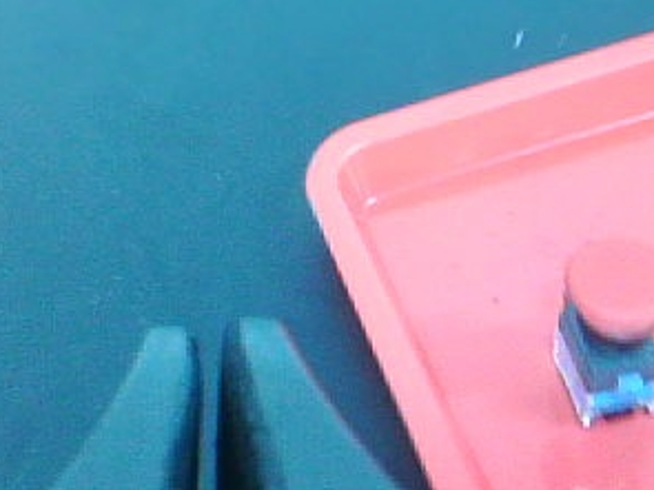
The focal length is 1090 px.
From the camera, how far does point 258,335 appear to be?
11.9 cm

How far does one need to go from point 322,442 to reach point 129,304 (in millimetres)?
417

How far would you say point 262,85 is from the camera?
0.580m

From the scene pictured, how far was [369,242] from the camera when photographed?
19.74 inches

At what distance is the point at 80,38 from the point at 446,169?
0.768 feet

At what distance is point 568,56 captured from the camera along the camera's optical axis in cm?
57.4

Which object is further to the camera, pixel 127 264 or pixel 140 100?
pixel 140 100

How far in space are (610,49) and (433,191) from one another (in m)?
0.108

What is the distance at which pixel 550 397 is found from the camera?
0.452 meters

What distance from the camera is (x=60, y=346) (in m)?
0.489

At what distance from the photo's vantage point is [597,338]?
41.1cm

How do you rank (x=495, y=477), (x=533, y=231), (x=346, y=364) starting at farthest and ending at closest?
(x=533, y=231) > (x=346, y=364) > (x=495, y=477)

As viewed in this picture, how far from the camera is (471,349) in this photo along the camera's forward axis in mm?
468

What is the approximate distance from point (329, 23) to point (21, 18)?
18.7cm

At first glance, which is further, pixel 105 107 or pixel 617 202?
pixel 105 107

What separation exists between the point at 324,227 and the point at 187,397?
0.380 meters

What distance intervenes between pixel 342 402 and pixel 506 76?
205 millimetres

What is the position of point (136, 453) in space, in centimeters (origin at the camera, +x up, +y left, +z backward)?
(-1.6, 1.5, -8.8)

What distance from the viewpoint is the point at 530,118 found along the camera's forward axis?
1.714 feet

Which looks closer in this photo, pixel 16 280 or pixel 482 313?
pixel 482 313

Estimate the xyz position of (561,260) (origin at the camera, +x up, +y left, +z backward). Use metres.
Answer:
(-0.006, -0.101, -0.491)

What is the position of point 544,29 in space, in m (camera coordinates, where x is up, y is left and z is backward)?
(0.115, -0.115, -0.589)

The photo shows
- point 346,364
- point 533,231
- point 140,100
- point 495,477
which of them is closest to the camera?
point 495,477
